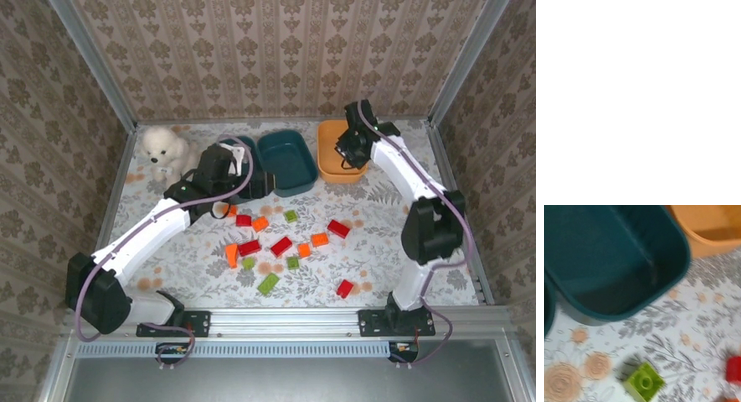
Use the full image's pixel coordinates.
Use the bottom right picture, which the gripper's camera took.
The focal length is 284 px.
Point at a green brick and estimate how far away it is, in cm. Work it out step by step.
Pixel: (643, 381)
Edge pixels: (632, 396), (656, 372)
Size in the image = sqrt((656 - 632)**2 + (396 - 372)**2) = 34 px
Physical size ~ 3.6 cm
Depth = focal length * physical size / size in the image = 284 * 3.6 / 34 = 30.1 cm
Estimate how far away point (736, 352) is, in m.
0.384
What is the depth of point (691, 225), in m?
0.433
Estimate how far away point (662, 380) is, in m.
0.303
